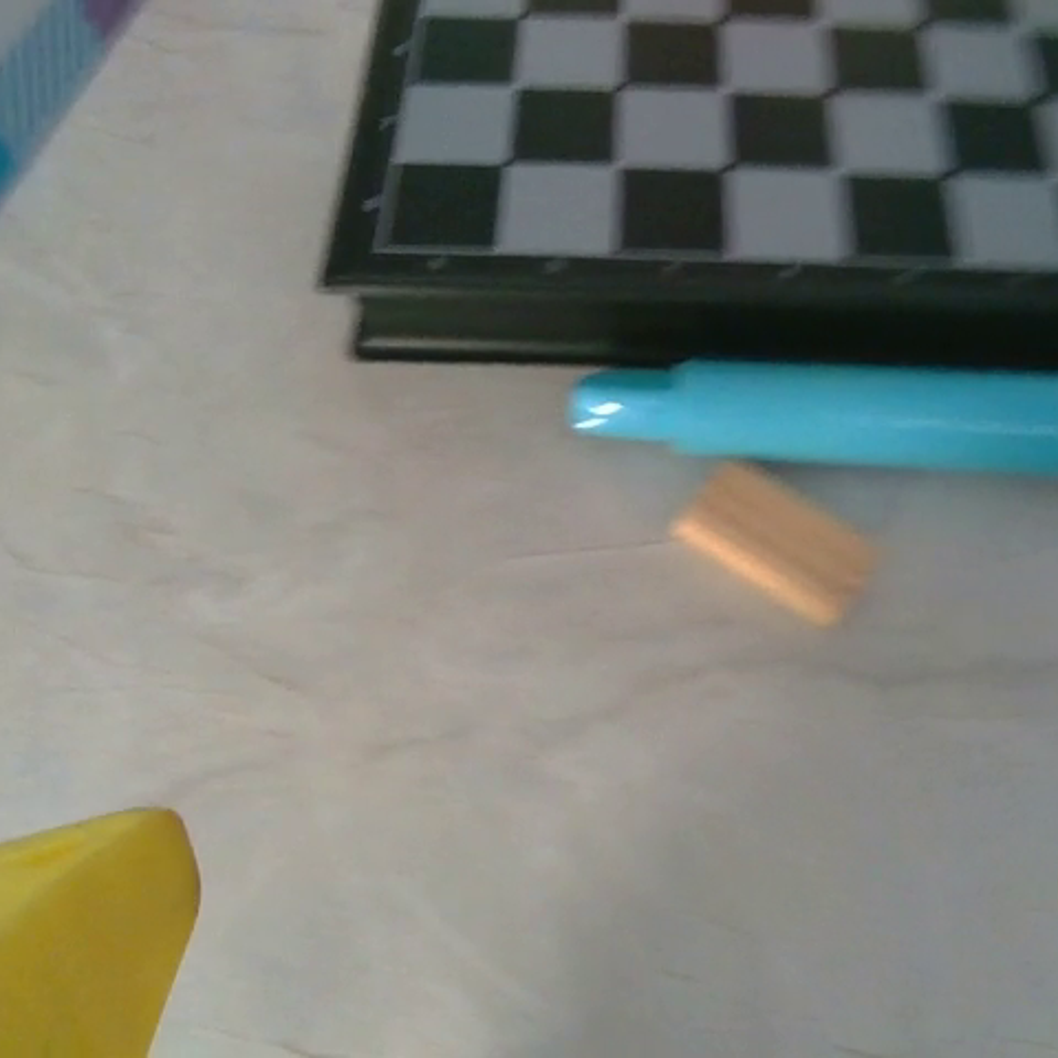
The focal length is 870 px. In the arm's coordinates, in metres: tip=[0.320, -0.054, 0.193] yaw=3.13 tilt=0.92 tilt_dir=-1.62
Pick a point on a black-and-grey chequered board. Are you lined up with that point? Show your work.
Black-and-grey chequered board: at (902, 133)
Going straight down, the gripper lands at: (595, 924)
Offset right in the image ≈ 0.110 m
Offset up in the image ≈ 0.264 m
Image right, in the arm's axes = (cos(yaw), sin(yaw)) = (cos(3.13), sin(3.13)) = (-1.000, 0.012)
Image up, in the arm's axes = (-sin(yaw), cos(yaw)) = (-0.012, -1.000)
Move = offset right × image right + offset up × image up = 0.110 × (-1.000, 0.012) + 0.264 × (-0.012, -1.000) = (-0.113, -0.263) m
Goal = tip + move = (0.320, -0.054) + (-0.113, -0.263) = (0.207, -0.317) m
Length of the move = √((-0.113)² + (-0.263)²) = 0.286 m
Lined up (within 0.02 m)? 0.286 ≥ 0.02, so no
